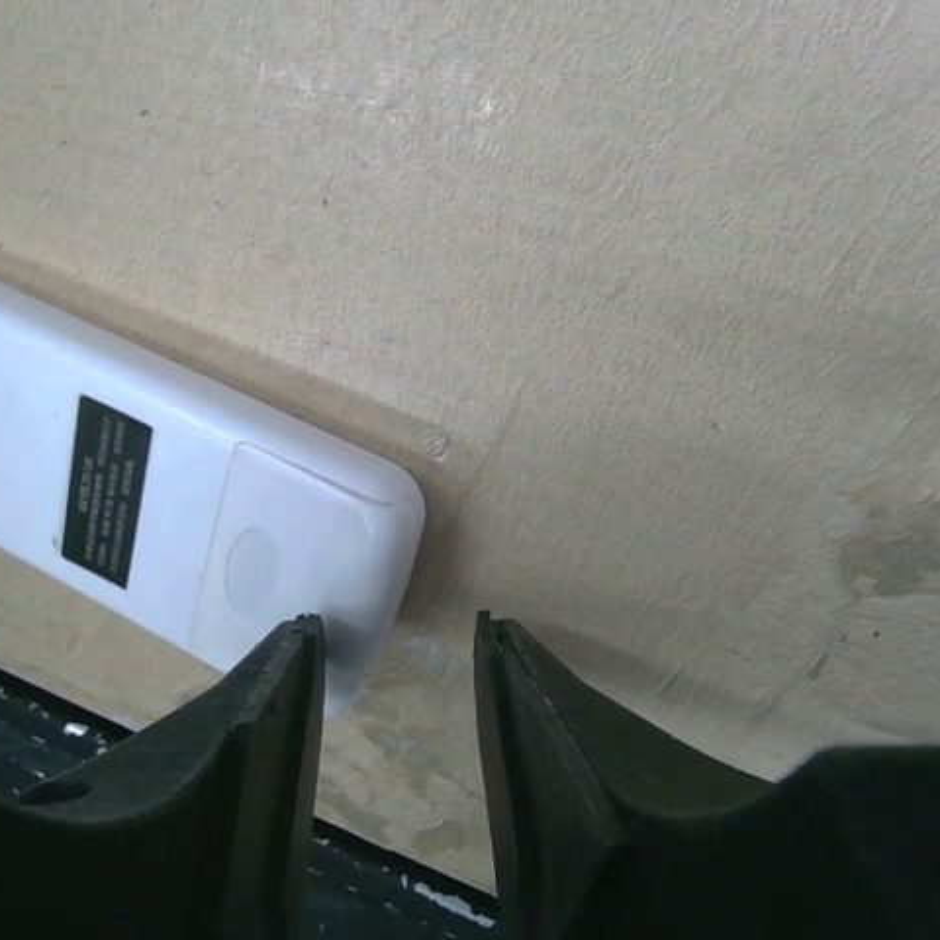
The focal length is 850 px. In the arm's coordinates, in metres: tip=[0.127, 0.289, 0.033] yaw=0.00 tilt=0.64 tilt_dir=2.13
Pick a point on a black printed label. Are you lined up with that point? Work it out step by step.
Black printed label: at (110, 439)
Where the gripper would land, going straight down: (442, 585)
Gap right in the image ≈ -0.060 m
Gap up in the image ≈ 0.029 m
Image right, in the arm's axes = (cos(yaw), sin(yaw)) = (cos(0.00), sin(0.00)) = (1.000, 0.000)
Image up, in the arm's axes = (-sin(yaw), cos(yaw)) = (0.000, 1.000)
Move = gap right · image right + gap up · image up = -0.060 · (1.000, 0.000) + 0.029 · (0.000, 1.000) = (-0.060, 0.029) m
Goal = tip + move = (0.127, 0.289) + (-0.060, 0.029) = (0.067, 0.318) m
Distance to move = √((-0.060)² + 0.029²) = 0.067 m
Lined up (within 0.02 m)? 0.067 ≥ 0.02, so no
